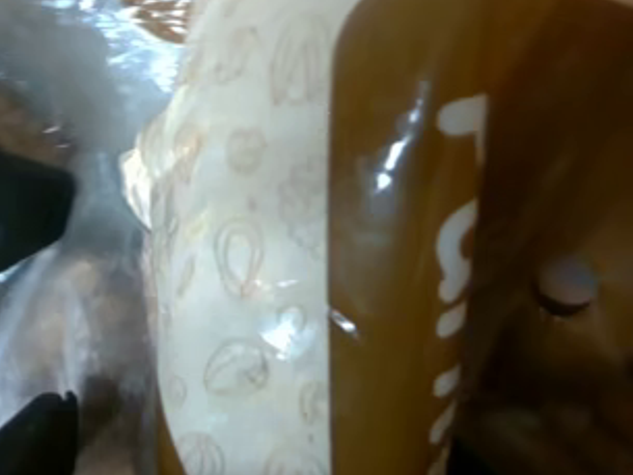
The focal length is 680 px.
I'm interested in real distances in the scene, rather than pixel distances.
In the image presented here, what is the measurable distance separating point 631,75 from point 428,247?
3.8 centimetres

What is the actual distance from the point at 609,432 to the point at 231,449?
2.22 inches

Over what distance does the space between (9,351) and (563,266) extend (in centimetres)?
9.2

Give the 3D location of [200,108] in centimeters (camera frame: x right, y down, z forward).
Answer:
(-1.1, -1.2, 6.3)

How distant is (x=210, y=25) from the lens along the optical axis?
63 millimetres

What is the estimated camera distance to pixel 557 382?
0.095m

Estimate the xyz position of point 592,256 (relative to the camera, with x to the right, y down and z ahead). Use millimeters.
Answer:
(34, 2, 88)

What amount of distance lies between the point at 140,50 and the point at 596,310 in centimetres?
7.3

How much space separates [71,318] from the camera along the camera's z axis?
0.109m

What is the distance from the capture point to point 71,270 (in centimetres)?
11.2

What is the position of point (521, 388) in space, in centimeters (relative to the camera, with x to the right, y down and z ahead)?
(2.8, 2.1, 9.8)

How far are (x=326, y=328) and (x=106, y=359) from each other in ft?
0.186

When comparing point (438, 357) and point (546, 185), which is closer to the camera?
point (438, 357)

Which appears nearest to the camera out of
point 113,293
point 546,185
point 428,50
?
point 428,50

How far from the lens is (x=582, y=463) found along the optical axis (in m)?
0.098

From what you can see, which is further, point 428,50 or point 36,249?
point 36,249

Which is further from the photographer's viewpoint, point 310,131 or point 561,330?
point 561,330

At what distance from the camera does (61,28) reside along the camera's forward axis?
0.331ft

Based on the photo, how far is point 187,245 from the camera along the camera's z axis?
0.208ft

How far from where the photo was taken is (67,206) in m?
0.112

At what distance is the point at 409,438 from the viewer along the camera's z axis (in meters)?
0.062

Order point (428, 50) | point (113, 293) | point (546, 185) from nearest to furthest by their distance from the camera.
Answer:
point (428, 50) < point (546, 185) < point (113, 293)

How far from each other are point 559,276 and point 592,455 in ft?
0.086
